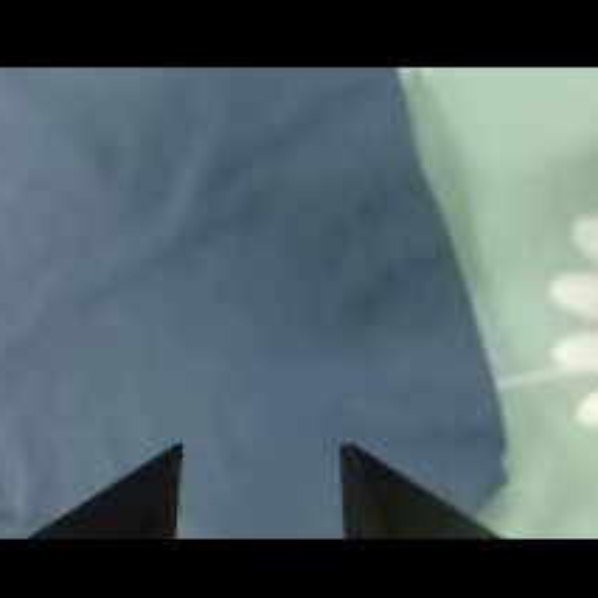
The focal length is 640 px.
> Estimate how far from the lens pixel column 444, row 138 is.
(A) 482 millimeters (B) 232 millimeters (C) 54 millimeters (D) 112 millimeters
B
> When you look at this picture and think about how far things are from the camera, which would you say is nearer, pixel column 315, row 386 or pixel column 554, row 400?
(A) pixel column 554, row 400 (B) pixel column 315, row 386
A
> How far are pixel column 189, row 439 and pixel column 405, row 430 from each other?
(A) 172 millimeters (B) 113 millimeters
B
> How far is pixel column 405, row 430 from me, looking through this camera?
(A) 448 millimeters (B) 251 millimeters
B
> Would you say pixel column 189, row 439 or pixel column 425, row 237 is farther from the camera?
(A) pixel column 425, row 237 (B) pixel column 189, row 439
B
